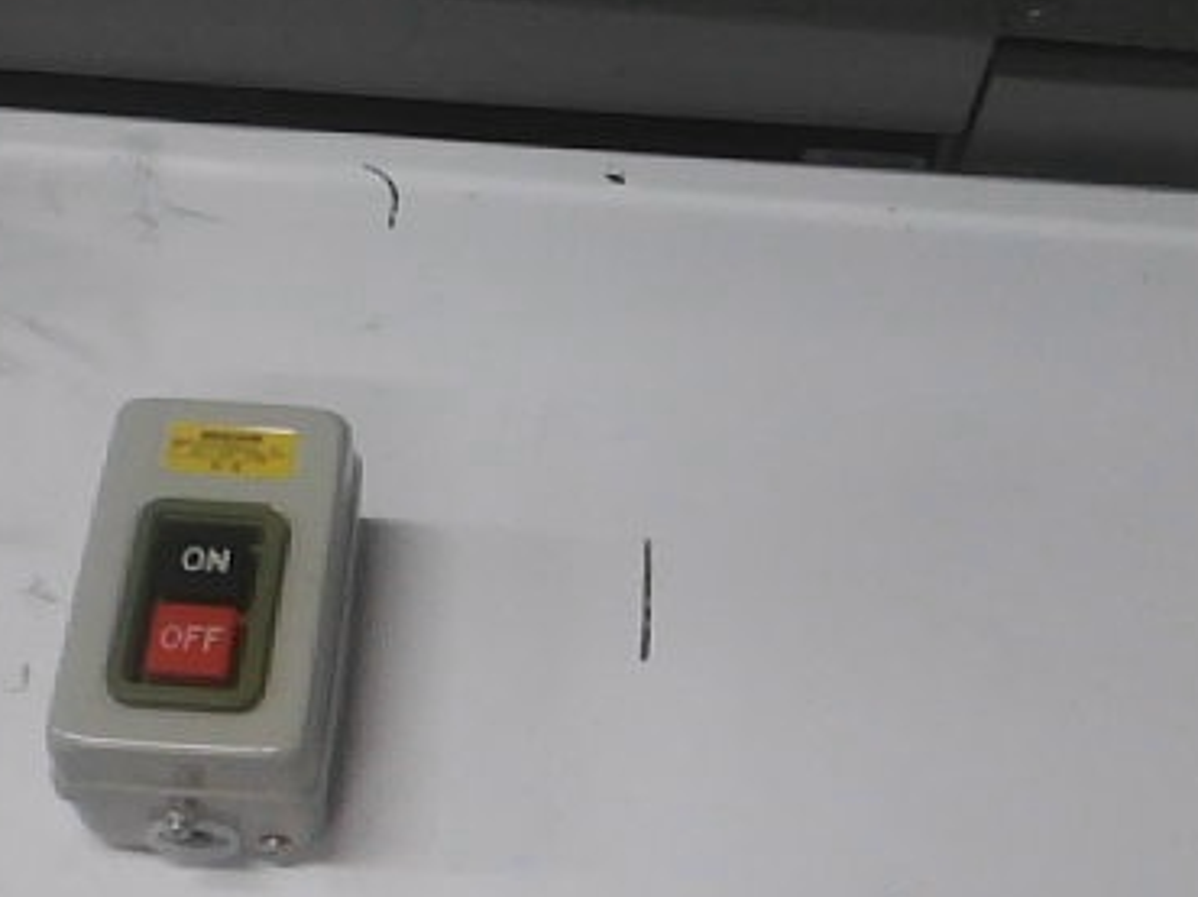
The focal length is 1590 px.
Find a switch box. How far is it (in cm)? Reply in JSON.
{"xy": [192, 723], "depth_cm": 33.1}
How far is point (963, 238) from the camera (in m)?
0.483
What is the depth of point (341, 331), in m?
0.455
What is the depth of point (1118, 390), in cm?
45.4
